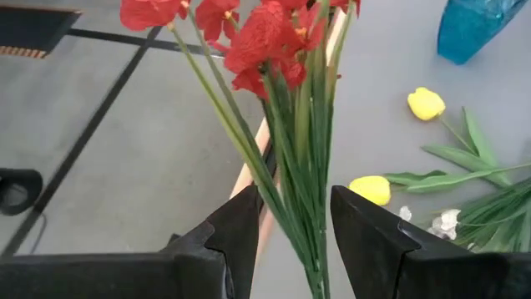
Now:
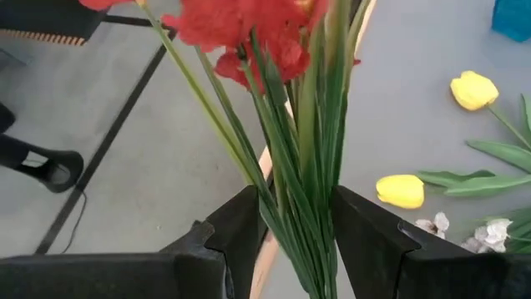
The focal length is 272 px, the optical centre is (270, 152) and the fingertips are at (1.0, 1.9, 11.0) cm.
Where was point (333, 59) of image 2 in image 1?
[321, 73]
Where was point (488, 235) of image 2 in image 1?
[443, 223]
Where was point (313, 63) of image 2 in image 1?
[308, 76]
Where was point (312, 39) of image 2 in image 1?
[308, 58]
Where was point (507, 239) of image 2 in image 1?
[457, 225]
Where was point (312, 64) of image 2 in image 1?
[307, 77]
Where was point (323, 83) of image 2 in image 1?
[315, 91]
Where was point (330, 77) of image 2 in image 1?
[320, 87]
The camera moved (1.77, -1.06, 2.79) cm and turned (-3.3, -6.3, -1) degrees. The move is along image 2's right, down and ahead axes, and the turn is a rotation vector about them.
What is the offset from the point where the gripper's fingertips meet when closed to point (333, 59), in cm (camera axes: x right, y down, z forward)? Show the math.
Same point in image 1: (321, 73)
Lens distortion: small
Without the rotation = (321, 73) rotated by (3.3, 6.3, 1) degrees = (356, 54)
Shift in x = 356 - 333 = 23 px
Pixels from centre = 356 - 270 = 86 px
Depth = (focal length · move right - pixels from centre · move ahead) / shift = (272 · 1.77 - 86 · 2.79) / 23 = (481.44 - 239.94) / 23 = 241.5 / 23 = 10.5 cm
Right of the camera = (x - centre x) · depth / focal length = (333 - 270) · 10.5 / 272 = 2.4 cm
Down from the camera = (y - centre y) · depth / focal length = (59 - 152) · 10.5 / 272 = -3.6 cm
From the fingertips = (right, down, depth) - fingertips = (2.4, -3.6, 10.5) - (1.0, 1.9, 11.0) = (1.4, -5.5, -0.5) cm
Between the fingers? no
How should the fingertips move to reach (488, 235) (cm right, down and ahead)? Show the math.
Same point in image 1: (443, 223)
Lens distortion: small
Without the rotation = (443, 223) rotated by (3.3, 6.3, 1) degrees = (484, 215)
Shift in y = 215 - 235 = -20 px
Pixels from centre = 215 - 152 = 63 px
Depth = (focal length · move down - pixels from centre · move ahead) / shift = (272 · (-1.06) - 63 · 2.79) / (-20) = (-288.32 - 175.77) / (-20) = -464.09 / (-20) = 23.2 cm
Right of the camera ≈ 19.0 cm
Down from the camera ≈ 7.2 cm
From the fingertips = (right, down, depth) - fingertips = (19.0, 7.2, 23.2) - (1.0, 1.9, 11.0) = (18.0, 5.3, 12.2) cm
Between the fingers? no
